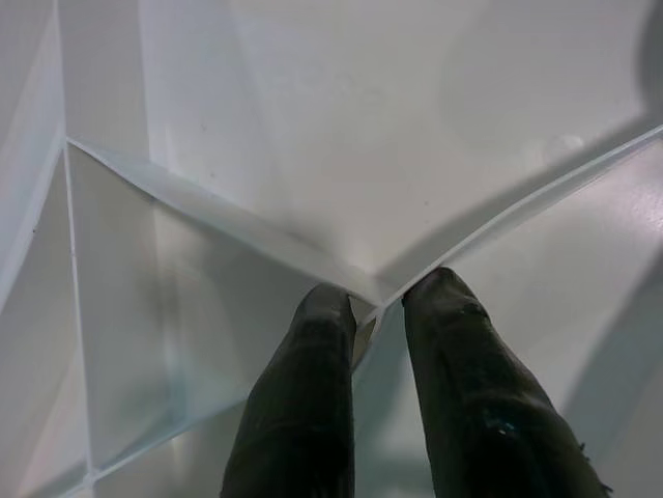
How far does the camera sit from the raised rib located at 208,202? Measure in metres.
Approximately 0.131 m.
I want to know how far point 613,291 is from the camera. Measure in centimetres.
10.2 cm from the camera.
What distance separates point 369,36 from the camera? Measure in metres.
The depth is 0.116 m.
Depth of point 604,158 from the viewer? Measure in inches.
It's roughly 3.8 in from the lens.
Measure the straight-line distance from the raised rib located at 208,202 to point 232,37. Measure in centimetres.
Approximately 5.2 cm.
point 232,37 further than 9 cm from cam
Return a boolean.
True
